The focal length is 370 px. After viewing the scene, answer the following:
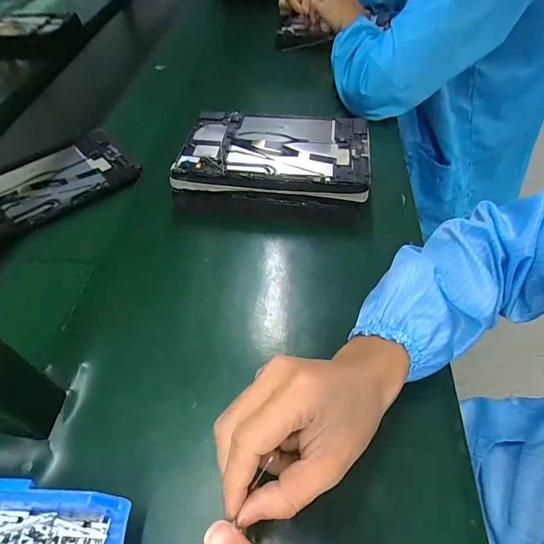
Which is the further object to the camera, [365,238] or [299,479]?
[365,238]

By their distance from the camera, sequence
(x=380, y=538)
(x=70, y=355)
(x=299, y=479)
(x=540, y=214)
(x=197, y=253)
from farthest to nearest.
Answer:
(x=197, y=253)
(x=70, y=355)
(x=540, y=214)
(x=380, y=538)
(x=299, y=479)

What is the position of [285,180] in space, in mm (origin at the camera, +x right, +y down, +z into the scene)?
(16, -110, 453)

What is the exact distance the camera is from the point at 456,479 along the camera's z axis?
0.994ft

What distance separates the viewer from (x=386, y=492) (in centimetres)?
29.2

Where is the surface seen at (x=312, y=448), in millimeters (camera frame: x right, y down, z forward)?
(24, 107, 227)

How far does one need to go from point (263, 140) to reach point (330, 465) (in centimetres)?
40.0

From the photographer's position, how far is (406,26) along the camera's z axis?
0.556m

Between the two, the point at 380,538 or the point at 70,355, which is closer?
the point at 380,538

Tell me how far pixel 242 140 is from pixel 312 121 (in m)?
0.104

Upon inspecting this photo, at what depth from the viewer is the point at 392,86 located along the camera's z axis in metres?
0.575

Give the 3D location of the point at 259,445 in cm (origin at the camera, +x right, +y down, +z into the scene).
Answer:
(-0.7, 9.4, 20.2)

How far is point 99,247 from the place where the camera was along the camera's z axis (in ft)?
1.561

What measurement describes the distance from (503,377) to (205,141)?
1142 mm

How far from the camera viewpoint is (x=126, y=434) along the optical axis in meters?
0.325

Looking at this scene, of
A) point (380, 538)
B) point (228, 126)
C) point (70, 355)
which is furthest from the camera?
point (228, 126)

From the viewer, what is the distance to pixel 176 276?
0.435 metres

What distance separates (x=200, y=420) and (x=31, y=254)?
0.311 metres

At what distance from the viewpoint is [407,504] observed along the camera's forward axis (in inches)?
11.43

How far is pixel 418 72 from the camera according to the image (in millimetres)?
570

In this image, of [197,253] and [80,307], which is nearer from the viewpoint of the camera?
[80,307]

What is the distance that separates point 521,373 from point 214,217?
111.5 centimetres

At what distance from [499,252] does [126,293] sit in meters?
0.383
